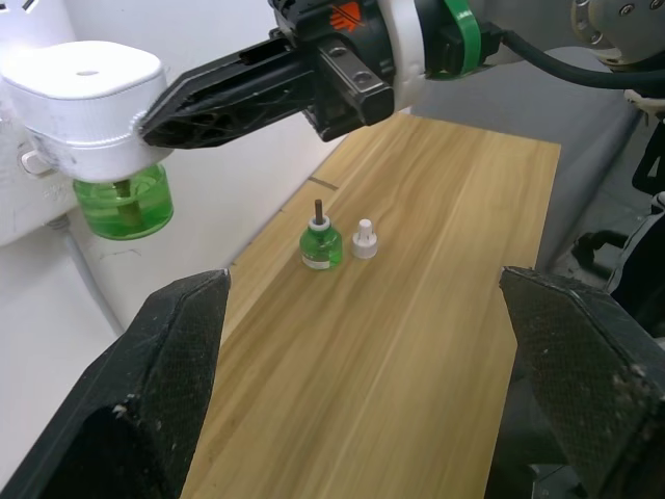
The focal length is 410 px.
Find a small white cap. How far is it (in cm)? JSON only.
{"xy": [362, 239], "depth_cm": 43.0}
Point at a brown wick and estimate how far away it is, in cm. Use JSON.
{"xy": [319, 210], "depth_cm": 40.2}
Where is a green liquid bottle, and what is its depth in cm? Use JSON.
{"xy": [126, 205], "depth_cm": 18.6}
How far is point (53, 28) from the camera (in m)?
0.190
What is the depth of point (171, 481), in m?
0.066
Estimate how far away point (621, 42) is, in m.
0.196
